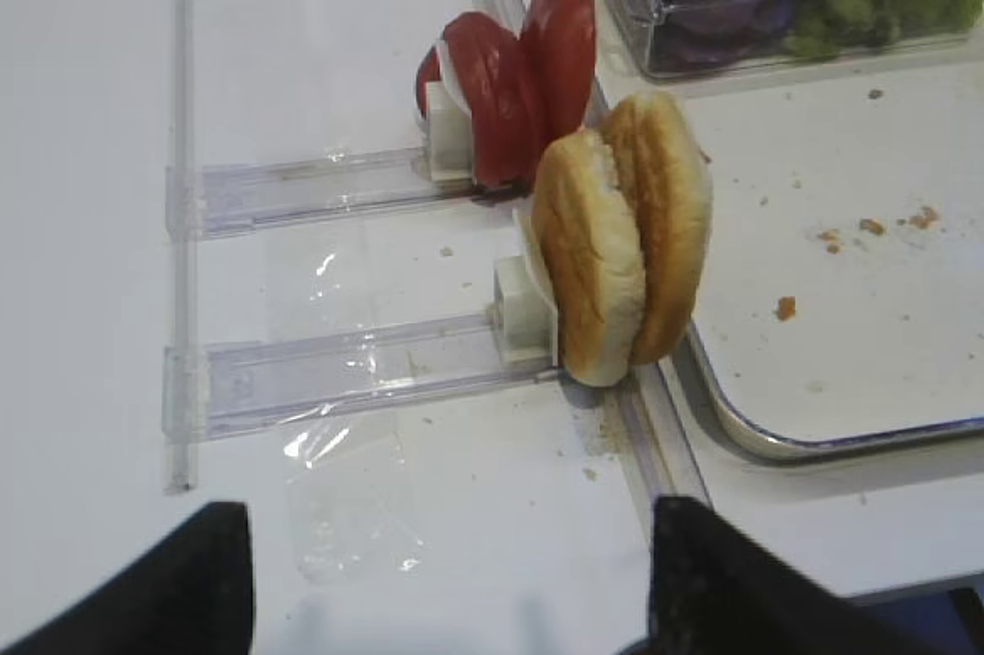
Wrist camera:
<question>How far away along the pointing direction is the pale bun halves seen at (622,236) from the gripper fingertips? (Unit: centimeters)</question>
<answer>approximately 14.8 cm</answer>
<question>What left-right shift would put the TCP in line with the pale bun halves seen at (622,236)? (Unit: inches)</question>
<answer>right: 2.1 in</answer>
